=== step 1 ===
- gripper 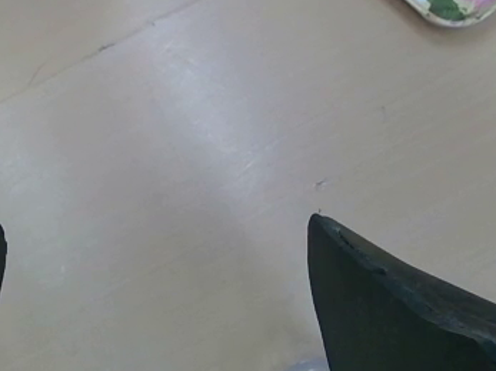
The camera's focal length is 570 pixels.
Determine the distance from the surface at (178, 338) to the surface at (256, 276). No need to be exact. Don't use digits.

fifty-five millimetres

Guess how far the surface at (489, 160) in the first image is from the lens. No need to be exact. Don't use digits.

three hundred twenty-seven millimetres

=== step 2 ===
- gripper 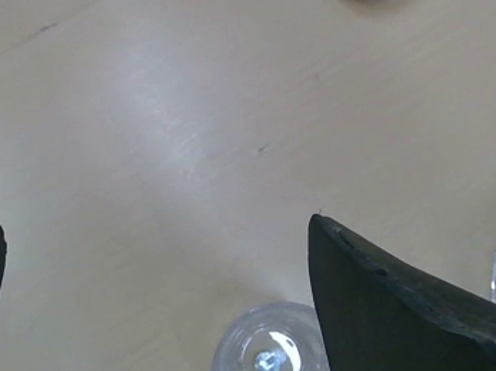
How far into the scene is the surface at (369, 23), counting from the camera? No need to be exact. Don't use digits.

three hundred fifty-six millimetres

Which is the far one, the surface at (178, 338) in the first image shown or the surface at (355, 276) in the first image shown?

the surface at (178, 338) in the first image shown

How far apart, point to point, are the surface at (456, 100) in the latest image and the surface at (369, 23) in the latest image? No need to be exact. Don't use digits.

seventy millimetres

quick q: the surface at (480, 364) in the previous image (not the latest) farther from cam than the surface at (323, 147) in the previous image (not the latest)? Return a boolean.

false

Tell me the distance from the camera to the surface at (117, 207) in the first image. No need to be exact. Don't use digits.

three hundred twenty-six millimetres

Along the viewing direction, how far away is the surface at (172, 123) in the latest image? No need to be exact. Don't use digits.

three hundred thirty-seven millimetres

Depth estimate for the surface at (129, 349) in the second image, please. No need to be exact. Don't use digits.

three hundred twelve millimetres

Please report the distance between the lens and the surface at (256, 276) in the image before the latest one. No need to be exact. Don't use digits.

three hundred eighteen millimetres

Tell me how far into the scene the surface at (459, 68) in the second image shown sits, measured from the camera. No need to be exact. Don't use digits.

three hundred fifty-four millimetres

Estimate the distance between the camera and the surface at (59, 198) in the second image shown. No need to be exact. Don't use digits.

three hundred twenty-four millimetres

